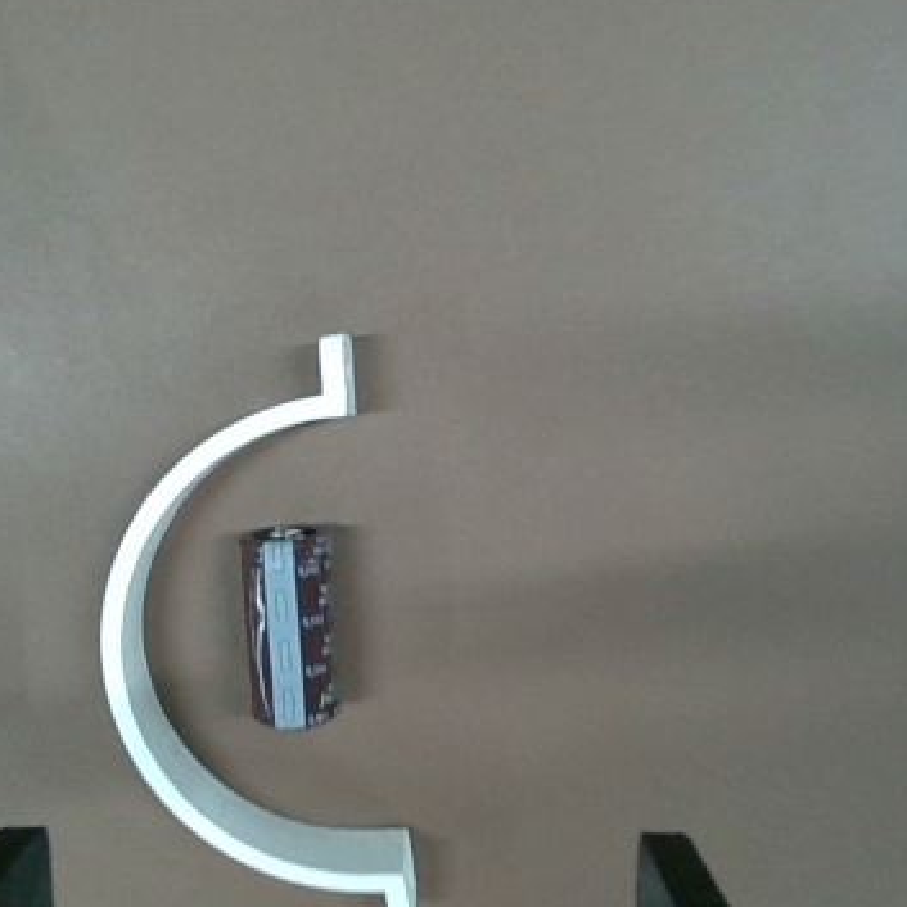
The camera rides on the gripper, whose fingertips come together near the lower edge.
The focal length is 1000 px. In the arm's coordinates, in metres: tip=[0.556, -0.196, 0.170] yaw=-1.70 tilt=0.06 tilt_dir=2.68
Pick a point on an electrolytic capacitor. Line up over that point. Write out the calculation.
Electrolytic capacitor: at (291, 623)
Spot straight below the gripper: (386, 617)
Error right in the picture ≈ -0.028 m
Error up in the picture ≈ 0.006 m
Picture right, in the arm's axes = (cos(yaw), sin(yaw)) = (cos(-1.70), sin(-1.70)) = (-0.129, -0.992)
Picture up, in the arm's axes = (-sin(yaw), cos(yaw)) = (0.992, -0.129)
Move = error right × picture right + error up × picture up = -0.028 × (-0.129, -0.992) + 0.006 × (0.992, -0.129) = (0.010, 0.027) m
Goal = tip + move = (0.556, -0.196) + (0.010, 0.027) = (0.566, -0.169) m
Length of the move = √(0.010² + 0.027²) = 0.029 m
Lined up before moving (within 0.02 m)? 0.029 ≥ 0.02, so no
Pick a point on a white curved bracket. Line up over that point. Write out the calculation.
White curved bracket: at (127, 625)
Spot straight below the gripper: (386, 617)
Error right in the picture ≈ -0.084 m
Error up in the picture ≈ 0.003 m
Picture right, in the arm's axes = (cos(yaw), sin(yaw)) = (cos(-1.70), sin(-1.70)) = (-0.129, -0.992)
Picture up, in the arm's axes = (-sin(yaw), cos(yaw)) = (0.992, -0.129)
Move = error right × picture right + error up × picture up = -0.084 × (-0.129, -0.992) + 0.003 × (0.992, -0.129) = (0.014, 0.083) m
Goal = tip + move = (0.556, -0.196) + (0.014, 0.083) = (0.570, -0.113) m
Length of the move = √(0.014² + 0.083²) = 0.084 m
Lined up before moving (within 0.02 m)? 0.084 ≥ 0.02, so no
